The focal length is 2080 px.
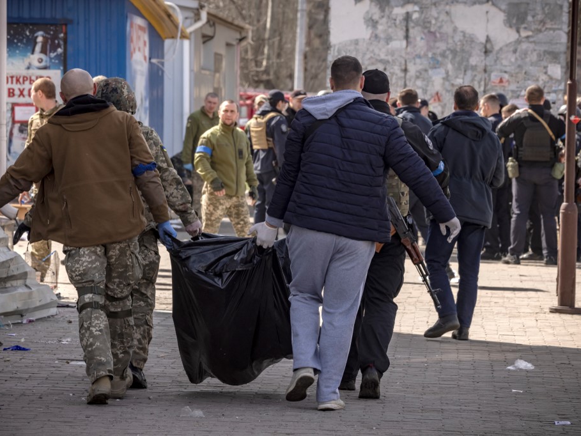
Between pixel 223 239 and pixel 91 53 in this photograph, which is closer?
pixel 223 239

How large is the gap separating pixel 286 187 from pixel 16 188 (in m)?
1.46

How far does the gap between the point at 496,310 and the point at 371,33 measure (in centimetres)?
2135

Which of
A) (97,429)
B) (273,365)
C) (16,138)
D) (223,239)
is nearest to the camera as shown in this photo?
(97,429)

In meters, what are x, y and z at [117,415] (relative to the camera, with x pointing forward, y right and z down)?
(10.62, -0.88, 1.01)

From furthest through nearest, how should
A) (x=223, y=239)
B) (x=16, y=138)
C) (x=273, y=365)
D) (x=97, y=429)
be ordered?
(x=16, y=138) > (x=273, y=365) > (x=223, y=239) > (x=97, y=429)

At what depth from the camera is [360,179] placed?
10.8 m

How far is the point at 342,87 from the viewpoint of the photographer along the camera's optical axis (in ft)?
36.5

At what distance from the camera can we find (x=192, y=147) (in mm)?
26869

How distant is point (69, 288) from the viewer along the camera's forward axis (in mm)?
20334

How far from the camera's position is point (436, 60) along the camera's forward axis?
39.9 m

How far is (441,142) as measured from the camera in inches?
646

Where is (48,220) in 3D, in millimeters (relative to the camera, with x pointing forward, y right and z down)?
(11205, -1304, 15)

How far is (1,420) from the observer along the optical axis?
1037cm

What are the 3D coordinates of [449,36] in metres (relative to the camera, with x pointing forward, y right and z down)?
(39.89, 3.03, -3.47)

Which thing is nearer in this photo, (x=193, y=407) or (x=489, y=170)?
(x=193, y=407)

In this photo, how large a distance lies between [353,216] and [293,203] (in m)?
0.35

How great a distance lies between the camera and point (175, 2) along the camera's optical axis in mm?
34429

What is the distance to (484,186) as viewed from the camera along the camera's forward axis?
1600cm

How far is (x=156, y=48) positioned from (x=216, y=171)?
1034 centimetres

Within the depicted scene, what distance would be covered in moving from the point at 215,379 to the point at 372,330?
1396 millimetres

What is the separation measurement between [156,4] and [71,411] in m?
18.3
